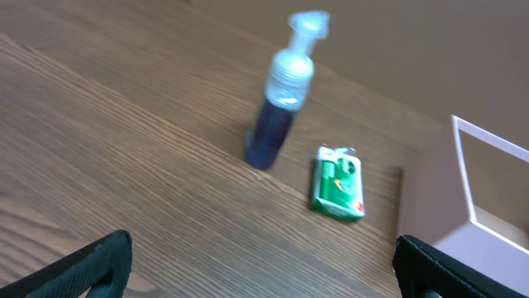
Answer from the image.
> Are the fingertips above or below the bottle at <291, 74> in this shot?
The fingertips appear below the bottle at <291, 74> in the shot.
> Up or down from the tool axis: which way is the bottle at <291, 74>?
For pointing at the bottle at <291, 74>, the required vertical shift in the tool frame is up.
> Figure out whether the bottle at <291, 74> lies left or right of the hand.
It's right for the bottle at <291, 74>.
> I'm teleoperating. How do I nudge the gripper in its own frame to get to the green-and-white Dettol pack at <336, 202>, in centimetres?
It's 7.6cm to the right, 10.4cm down and 16.2cm forward.
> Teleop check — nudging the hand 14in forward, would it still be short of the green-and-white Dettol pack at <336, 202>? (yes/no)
no
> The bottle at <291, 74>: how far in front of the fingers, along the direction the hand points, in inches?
Around 7.5in forward.
